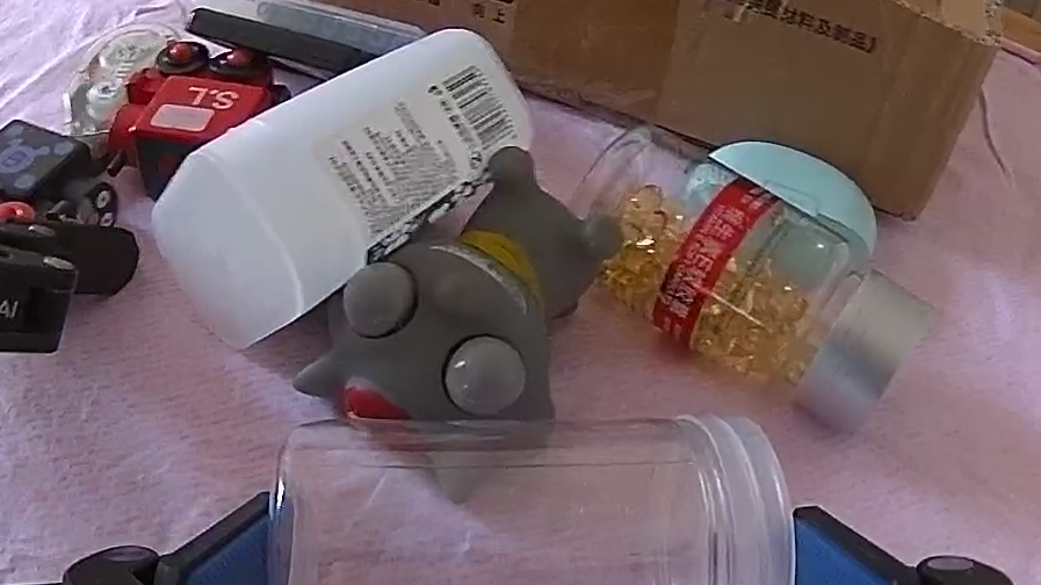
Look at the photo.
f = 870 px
<question>Would the white bottle at (272, 214) mostly fit inside a crop of the image's right half?</question>
<answer>no</answer>
<question>To crop away whatever lies beyond the white bottle at (272, 214), on the side opposite the grey rubber toy at (440, 329), which edge of the image would you trim, right or left?</question>
<answer>left</answer>
<question>Picture a shutter sliding down over the image from the top. Which gets covered first: the white bottle at (272, 214) or the grey rubber toy at (440, 329)?</question>
<answer>the white bottle</answer>
